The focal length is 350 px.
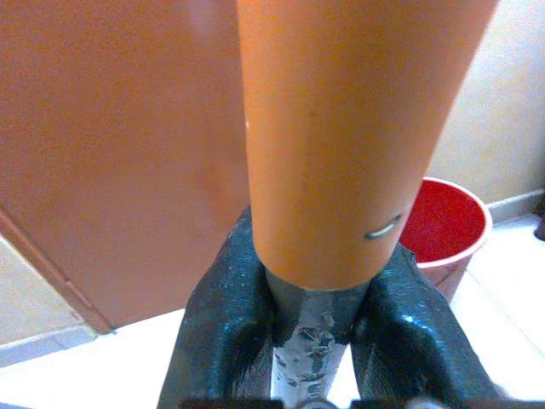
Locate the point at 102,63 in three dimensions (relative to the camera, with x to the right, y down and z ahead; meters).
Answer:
(-0.289, -0.233, 0.574)

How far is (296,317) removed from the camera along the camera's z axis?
0.067 meters

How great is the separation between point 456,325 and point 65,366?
112.2cm

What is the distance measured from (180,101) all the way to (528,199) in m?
1.057

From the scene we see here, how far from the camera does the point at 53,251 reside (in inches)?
30.65

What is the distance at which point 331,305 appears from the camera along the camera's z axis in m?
0.064

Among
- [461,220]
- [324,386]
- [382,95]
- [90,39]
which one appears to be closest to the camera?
[382,95]

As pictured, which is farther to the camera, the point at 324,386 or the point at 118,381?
the point at 118,381

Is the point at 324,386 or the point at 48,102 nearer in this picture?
the point at 324,386

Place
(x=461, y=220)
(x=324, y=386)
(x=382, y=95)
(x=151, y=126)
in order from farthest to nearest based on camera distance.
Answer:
1. (x=461, y=220)
2. (x=151, y=126)
3. (x=324, y=386)
4. (x=382, y=95)

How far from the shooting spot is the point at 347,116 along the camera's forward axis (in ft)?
0.154

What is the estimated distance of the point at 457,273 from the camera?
0.701m

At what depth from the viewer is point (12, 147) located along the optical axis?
62.5cm

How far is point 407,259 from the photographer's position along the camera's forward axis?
6.8 cm

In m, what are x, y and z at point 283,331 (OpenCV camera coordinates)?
(0.001, 0.026, 0.072)

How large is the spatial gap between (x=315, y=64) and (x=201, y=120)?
2.173ft

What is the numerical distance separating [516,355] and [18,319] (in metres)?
1.189

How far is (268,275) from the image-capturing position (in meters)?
0.064

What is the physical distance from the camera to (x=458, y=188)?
2.706 feet

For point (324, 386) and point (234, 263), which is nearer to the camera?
point (234, 263)

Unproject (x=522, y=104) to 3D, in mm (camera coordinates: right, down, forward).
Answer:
(598, -244, 852)

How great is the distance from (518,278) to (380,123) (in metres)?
1.110

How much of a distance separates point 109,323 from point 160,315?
0.134m
